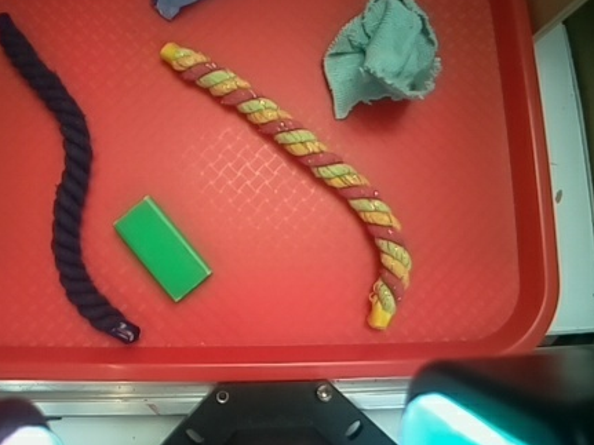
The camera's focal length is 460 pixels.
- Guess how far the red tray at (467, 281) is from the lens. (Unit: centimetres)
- approx. 30.3 cm
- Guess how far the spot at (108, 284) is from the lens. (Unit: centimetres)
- approx. 26.8 cm
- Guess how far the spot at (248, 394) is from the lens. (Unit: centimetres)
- approx. 25.8 cm
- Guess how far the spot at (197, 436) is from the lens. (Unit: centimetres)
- approx. 23.6 cm
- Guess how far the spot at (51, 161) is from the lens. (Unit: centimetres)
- approx. 27.3 cm
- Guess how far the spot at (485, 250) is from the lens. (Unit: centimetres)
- approx. 30.8 cm
